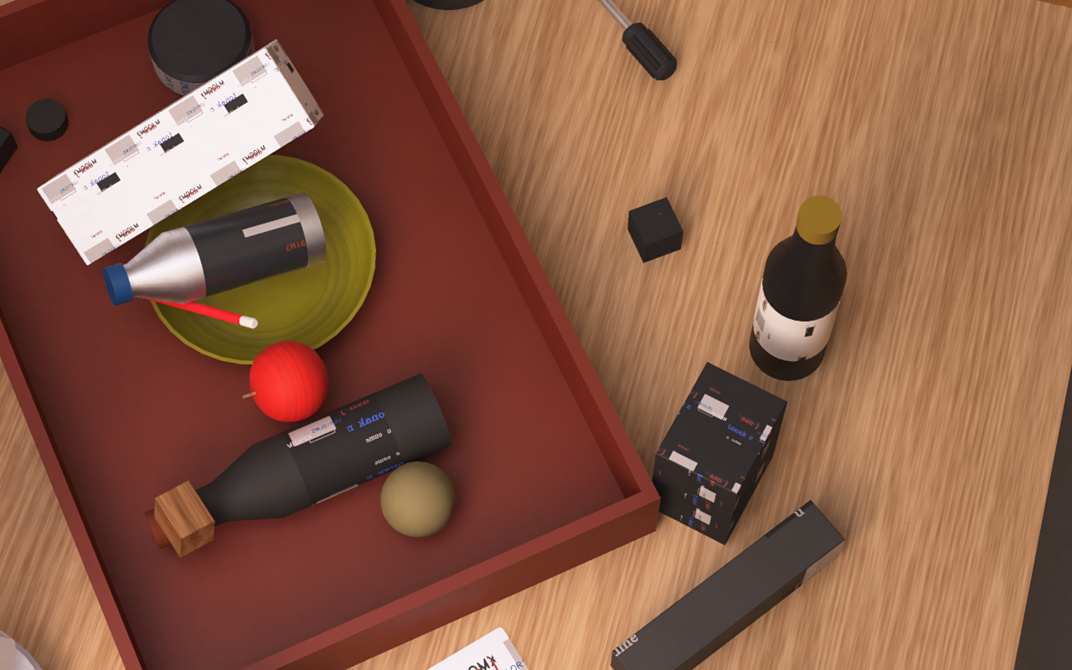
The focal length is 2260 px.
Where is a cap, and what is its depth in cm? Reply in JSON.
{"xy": [47, 120], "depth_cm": 184.2}
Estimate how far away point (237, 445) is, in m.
1.74
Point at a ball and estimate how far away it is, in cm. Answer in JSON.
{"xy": [418, 499], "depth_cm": 166.8}
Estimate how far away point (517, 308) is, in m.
1.79
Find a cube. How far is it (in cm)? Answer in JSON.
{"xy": [655, 229], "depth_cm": 178.3}
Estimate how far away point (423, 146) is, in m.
1.85
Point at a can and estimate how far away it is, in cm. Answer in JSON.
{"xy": [198, 42], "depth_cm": 184.6}
